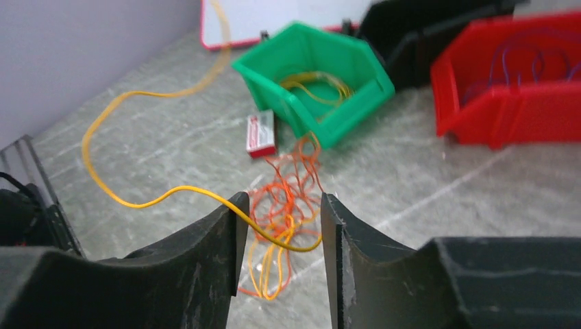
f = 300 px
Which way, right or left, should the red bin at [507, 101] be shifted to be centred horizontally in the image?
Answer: left
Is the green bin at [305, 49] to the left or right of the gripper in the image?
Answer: right
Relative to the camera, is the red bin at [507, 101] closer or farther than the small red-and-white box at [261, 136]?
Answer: closer
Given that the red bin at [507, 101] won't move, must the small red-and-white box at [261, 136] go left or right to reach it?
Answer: right
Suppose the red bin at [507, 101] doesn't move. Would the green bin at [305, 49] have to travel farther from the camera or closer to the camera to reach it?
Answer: closer
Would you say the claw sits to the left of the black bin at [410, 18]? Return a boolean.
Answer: true
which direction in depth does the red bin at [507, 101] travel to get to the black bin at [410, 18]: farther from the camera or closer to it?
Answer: farther
